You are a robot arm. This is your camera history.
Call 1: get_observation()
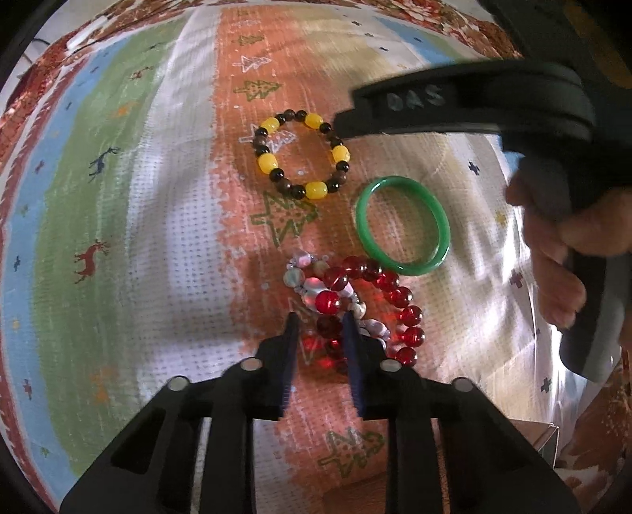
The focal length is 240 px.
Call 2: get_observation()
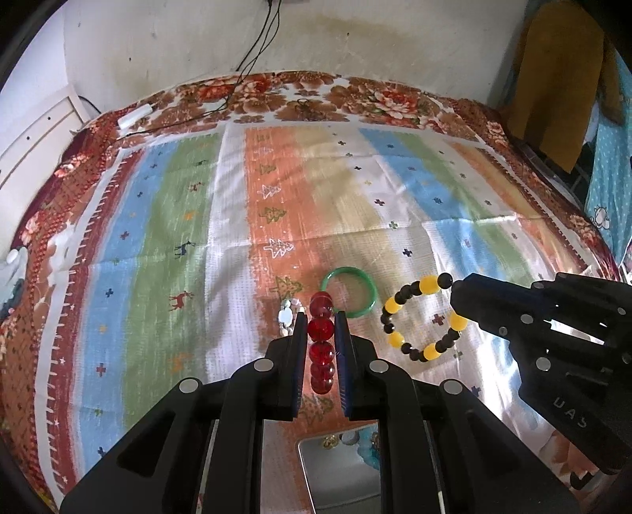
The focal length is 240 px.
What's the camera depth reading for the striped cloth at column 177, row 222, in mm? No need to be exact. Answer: 351 mm
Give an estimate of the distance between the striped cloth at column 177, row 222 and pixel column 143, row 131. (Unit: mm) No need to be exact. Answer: 525 mm
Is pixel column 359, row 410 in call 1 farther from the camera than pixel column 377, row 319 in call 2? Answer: No
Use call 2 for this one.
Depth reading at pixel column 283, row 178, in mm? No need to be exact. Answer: 444 mm
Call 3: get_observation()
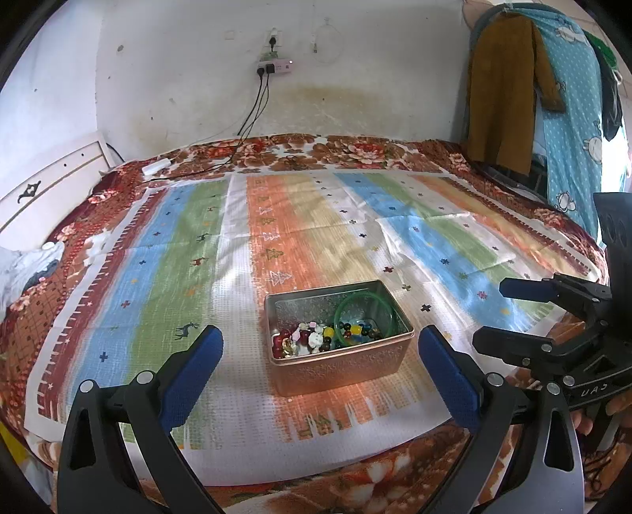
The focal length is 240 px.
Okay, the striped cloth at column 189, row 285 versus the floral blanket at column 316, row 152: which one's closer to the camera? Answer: The striped cloth
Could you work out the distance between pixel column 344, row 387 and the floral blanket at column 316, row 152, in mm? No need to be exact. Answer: 1016 mm
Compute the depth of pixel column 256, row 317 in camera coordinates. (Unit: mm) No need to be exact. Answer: 319 mm
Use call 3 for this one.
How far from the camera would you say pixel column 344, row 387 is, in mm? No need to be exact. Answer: 239 mm
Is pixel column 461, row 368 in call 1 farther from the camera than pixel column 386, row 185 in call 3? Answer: No
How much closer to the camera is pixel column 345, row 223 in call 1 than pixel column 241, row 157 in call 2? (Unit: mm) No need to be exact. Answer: 323 mm
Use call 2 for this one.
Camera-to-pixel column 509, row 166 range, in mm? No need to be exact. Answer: 720 mm
